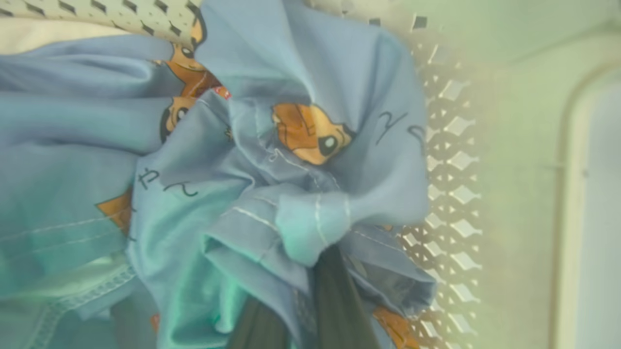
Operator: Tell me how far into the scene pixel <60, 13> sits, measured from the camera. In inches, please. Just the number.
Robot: 4.3
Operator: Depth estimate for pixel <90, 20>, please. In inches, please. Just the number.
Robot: 4.6
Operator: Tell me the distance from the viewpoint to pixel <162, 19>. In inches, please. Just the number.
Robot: 4.8
